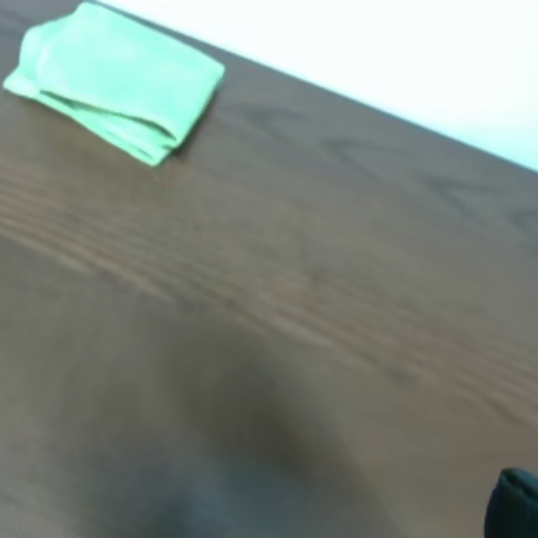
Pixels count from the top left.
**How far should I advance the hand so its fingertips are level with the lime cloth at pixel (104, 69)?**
around 42.8 centimeters

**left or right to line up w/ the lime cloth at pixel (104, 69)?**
left

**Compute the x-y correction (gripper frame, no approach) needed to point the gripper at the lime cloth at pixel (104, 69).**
11.0 centimeters left / 4.7 centimeters up

